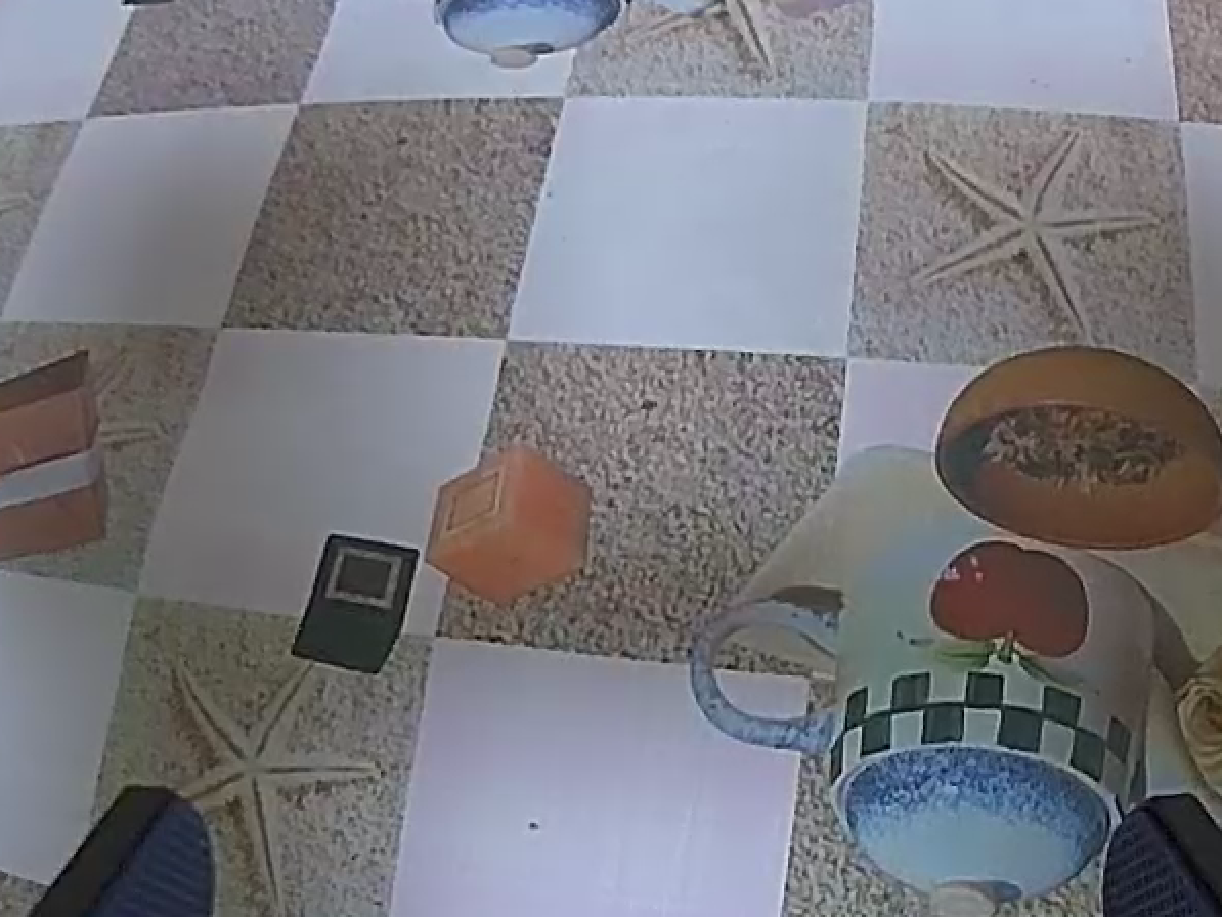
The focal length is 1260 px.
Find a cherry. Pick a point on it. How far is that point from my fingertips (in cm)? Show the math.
Where the fingertips would meet: at (645, 776), depth ≈ 13.1 cm
Cherry: at (993, 594), depth ≈ 20.4 cm
Forward = object depth − fingertip depth = 20.4 − 13.1 = 7.3 cm
Right of the fingertips ≈ 5.8 cm
Down from the fingertips ≈ -1.0 cm
Straight-line distance = √(forward² + right² + down²) = √(7.3² + 5.8² + (-1.0)²) = 9.4 cm
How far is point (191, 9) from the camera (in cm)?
30.4
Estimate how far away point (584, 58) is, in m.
0.27
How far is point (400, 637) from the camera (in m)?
0.22
